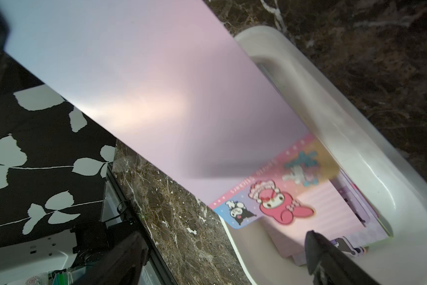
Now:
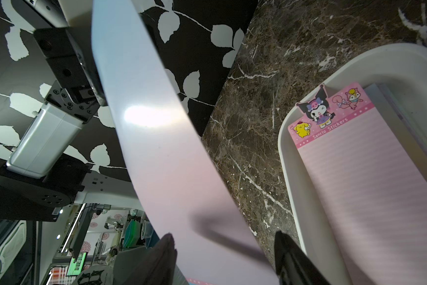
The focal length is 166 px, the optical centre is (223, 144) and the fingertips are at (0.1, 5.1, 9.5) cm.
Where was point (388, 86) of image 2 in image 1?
[263, 65]
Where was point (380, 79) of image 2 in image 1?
[257, 59]
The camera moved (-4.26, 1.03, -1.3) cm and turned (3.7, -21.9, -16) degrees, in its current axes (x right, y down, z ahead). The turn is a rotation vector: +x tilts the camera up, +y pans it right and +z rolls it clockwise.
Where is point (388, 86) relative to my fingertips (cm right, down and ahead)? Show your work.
Match in image 1: (263, 65)
Lens distortion: small
Corrected for the turn = (263, 65) rotated by (-3.7, 21.9, 16) degrees = (363, 89)
Disparity in x = 363 − 388 = -25 px
Pixels from centre = 363 − 223 = 140 px
Depth = (focal length × move right − pixels from centre × move ahead) ÷ disparity = (166 × (-4.26) − 140 × (-1.3)) ÷ (-25) = (-707.16 − (-182)) ÷ (-25) = -525.16 ÷ (-25) = 21.0 cm
Right of the camera ≈ 20.9 cm
Down from the camera ≈ -6.9 cm
From the fingertips = (right, down, depth) − fingertips = (20.9, -6.9, 21.0) − (0.1, 5.1, 9.5) = (20.8, -12.0, 11.5) cm
Between the fingers? no
